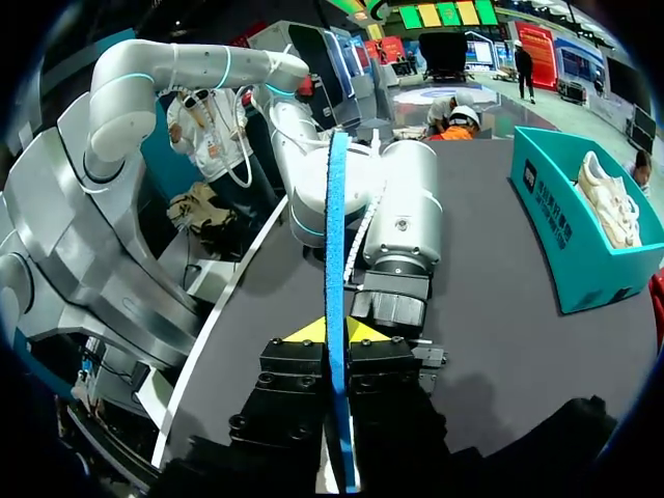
| range to the spot at pixel (487, 366) | 193 mm. |
| distance the spot at pixel (487, 366) to the spot at pixel (222, 340) | 440 mm. |
| the spot at pixel (279, 225) range from camera | 568 mm. |
| camera distance the spot at pixel (222, 340) minus the spot at pixel (399, 323) | 198 mm. |
| the spot at pixel (462, 322) depth (from camera) | 251 mm. |
| 3D distance between the spot at pixel (212, 167) and the spot at pixel (419, 315) | 1371 mm. |
